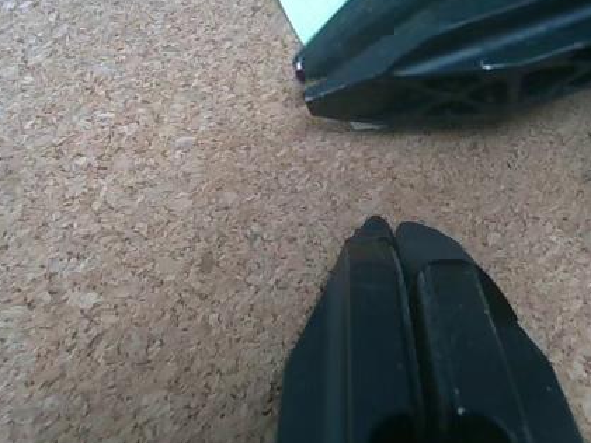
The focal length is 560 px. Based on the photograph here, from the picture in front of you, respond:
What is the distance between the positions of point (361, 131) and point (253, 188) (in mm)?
28

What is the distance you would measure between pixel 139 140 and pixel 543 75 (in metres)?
0.09

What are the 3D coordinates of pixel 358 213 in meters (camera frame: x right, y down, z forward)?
(0.013, -0.002, 0.111)

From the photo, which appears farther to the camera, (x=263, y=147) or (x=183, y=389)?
(x=263, y=147)

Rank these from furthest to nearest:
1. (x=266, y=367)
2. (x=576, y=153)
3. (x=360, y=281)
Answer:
1. (x=576, y=153)
2. (x=266, y=367)
3. (x=360, y=281)

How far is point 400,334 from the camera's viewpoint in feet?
0.21

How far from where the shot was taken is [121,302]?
0.10 meters

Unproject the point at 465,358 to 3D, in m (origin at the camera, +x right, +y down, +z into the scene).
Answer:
(0.019, 0.015, 0.061)

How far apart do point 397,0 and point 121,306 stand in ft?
0.26

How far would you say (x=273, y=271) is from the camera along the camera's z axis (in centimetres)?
10.4

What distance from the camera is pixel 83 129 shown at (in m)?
0.12

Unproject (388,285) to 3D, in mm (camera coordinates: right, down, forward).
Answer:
(12, 8, 73)

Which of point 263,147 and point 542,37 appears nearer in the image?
point 542,37

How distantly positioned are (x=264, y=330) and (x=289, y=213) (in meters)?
0.03

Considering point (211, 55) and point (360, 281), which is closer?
point (360, 281)

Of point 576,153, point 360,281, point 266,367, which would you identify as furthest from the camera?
point 576,153

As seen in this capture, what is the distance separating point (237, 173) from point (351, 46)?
3.5cm

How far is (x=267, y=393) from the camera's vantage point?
3.63 inches

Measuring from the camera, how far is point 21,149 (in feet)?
0.40

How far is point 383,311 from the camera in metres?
0.07

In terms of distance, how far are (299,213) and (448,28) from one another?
4.6cm

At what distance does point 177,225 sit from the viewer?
11.0cm

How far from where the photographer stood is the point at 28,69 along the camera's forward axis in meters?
0.14
